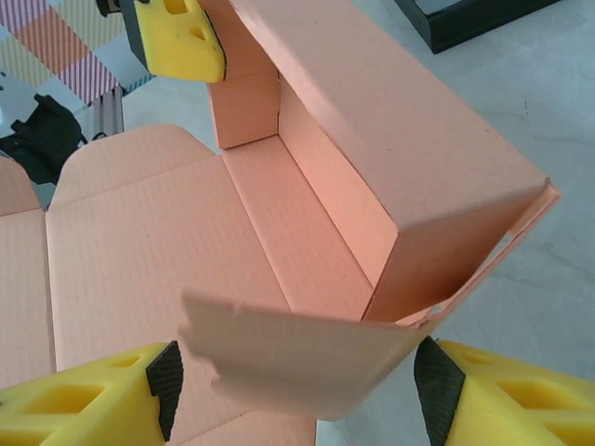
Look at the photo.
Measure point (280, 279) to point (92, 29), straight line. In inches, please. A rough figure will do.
About 29 inches.
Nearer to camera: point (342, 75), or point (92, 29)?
Point (342, 75).
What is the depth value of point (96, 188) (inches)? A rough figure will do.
About 8 inches.
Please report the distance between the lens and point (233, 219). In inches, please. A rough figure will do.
About 7 inches.
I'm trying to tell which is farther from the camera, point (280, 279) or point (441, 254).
Point (280, 279).
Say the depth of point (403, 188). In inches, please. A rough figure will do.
About 3 inches.
